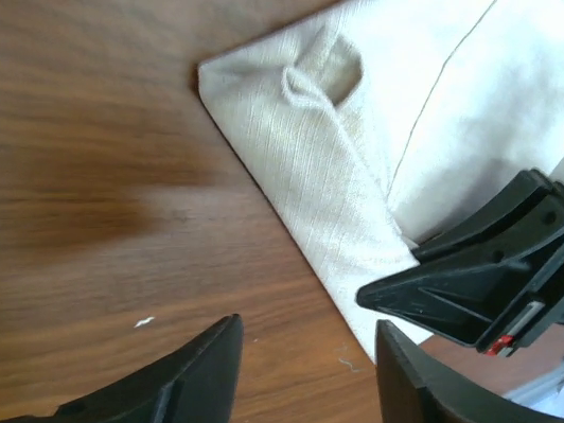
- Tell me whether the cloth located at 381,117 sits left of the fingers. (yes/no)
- No
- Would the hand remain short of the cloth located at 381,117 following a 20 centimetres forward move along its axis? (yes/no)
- No
